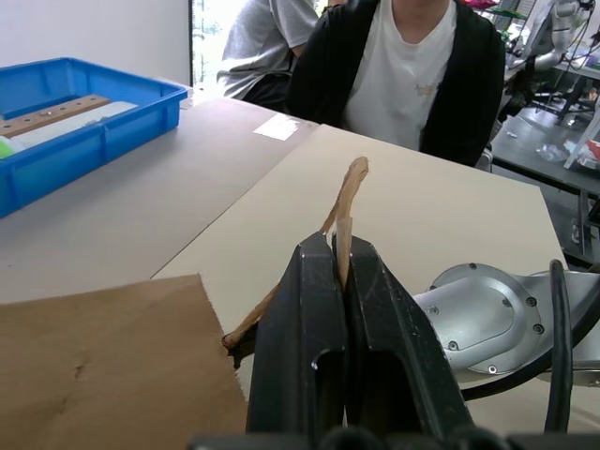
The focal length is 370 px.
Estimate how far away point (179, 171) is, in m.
0.491
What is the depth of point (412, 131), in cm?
90.7
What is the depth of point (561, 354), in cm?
15.2
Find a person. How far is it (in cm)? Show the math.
Location: (412, 66)
Edges: (309, 39), (500, 94)
Size in pixels = √((500 - 309)² + (94 - 39)²) = 199 px
Physical size ≈ 46.9 cm
Depth = focal length × physical size / size in pixels = 370 × 46.9 / 199 = 87.2 cm
